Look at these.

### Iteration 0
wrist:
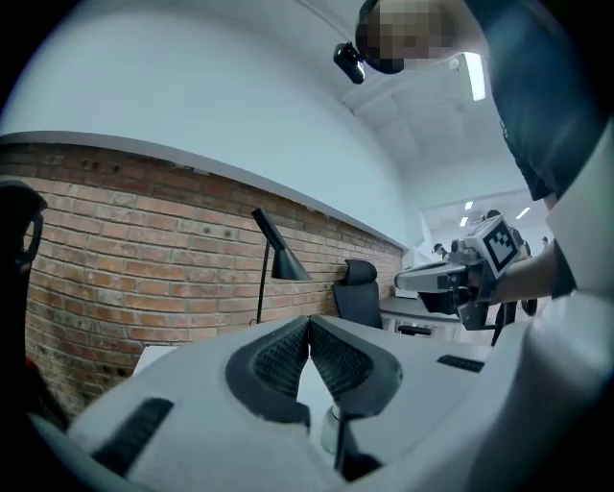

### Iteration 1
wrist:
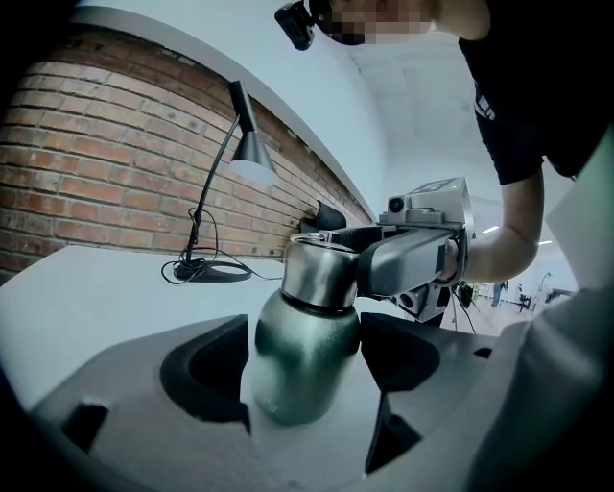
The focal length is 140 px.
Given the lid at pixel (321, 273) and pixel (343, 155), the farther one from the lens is pixel (343, 155).
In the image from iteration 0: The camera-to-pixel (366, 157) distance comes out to 1.26 m.
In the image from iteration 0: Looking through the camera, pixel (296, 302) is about 0.74 m away.
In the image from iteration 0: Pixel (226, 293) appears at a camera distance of 0.52 m.
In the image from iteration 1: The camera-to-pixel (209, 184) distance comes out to 0.27 m.
